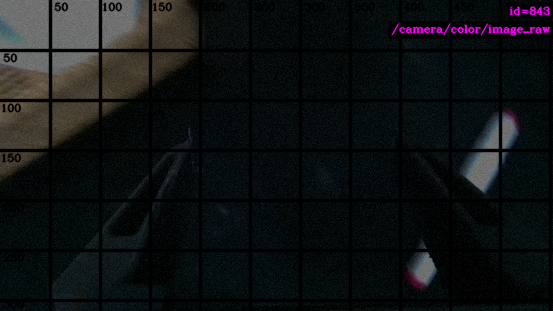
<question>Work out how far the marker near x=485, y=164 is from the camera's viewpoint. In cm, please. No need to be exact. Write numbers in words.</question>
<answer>twenty-two centimetres</answer>
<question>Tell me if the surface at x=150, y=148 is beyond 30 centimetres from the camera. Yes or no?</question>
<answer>no</answer>
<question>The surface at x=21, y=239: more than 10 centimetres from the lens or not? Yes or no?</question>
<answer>yes</answer>
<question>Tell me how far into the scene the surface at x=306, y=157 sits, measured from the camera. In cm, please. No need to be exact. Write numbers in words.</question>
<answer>twenty-one centimetres</answer>
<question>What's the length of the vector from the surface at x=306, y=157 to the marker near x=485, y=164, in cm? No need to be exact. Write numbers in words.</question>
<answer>fifteen centimetres</answer>
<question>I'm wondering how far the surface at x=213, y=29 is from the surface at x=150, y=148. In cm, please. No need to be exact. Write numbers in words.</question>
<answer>ten centimetres</answer>
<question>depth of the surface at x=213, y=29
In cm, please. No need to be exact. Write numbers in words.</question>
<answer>twenty centimetres</answer>
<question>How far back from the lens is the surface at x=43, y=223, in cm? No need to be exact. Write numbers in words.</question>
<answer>twenty centimetres</answer>
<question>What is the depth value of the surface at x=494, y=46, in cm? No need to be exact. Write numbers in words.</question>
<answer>twenty-two centimetres</answer>
